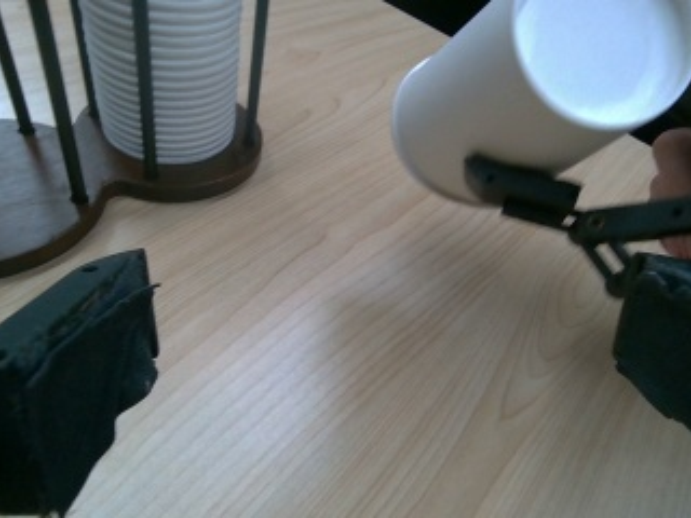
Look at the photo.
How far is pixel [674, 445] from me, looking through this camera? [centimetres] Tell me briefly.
Looks like 22.4 cm.
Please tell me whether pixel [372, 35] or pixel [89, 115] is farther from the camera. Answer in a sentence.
That's pixel [372, 35].
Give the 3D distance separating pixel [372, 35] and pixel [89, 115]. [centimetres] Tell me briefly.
Somewhere around 29.7 cm.
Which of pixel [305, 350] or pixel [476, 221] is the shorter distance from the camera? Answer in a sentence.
Pretty sure it's pixel [305, 350].
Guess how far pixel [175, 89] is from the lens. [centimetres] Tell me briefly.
Depth: 22.6 cm.
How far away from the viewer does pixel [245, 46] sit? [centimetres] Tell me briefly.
Maybe 39.3 cm.
